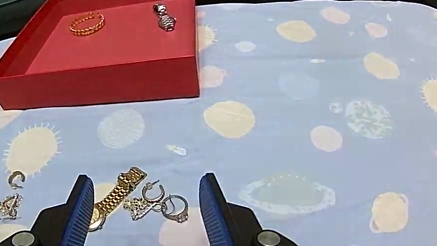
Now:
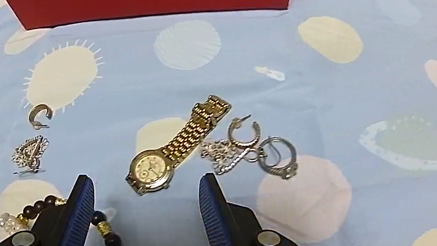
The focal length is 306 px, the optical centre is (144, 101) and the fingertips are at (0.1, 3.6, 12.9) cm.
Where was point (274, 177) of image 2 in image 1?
[172, 221]
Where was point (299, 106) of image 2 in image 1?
[194, 173]
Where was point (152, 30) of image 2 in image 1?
[97, 117]
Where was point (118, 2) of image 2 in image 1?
[74, 93]
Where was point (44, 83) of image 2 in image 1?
[19, 155]
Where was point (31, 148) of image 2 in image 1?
[10, 202]
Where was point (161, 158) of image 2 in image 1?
[97, 209]
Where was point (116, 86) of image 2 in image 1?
[69, 159]
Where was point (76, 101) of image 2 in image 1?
[41, 170]
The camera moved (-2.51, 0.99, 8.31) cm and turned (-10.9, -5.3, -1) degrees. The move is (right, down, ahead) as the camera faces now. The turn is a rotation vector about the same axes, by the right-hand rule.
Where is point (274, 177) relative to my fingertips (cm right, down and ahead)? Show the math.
Match in image 1: (172, 221)
Lens distortion: too large to triangulate
Depth by eye ~ 13.7 cm
Right of the camera ~ 6.4 cm
Down from the camera ~ 3.7 cm
From the fingertips = (right, down, depth) - fingertips = (6.4, 3.7, 13.7) - (0.1, 3.6, 12.9) = (6.3, 0.1, 0.8) cm
Would the fingertips close on that exact spot? no
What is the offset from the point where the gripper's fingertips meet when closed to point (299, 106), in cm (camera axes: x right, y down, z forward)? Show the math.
Match in image 1: (194, 173)
Lens distortion: too large to triangulate
Depth by eye ~ 15.6 cm
Right of the camera ~ 8.6 cm
Down from the camera ~ 0.3 cm
From the fingertips = (right, down, depth) - fingertips = (8.6, 0.3, 15.6) - (0.1, 3.6, 12.9) = (8.5, -3.3, 2.7) cm
Would the fingertips close on that exact spot? no
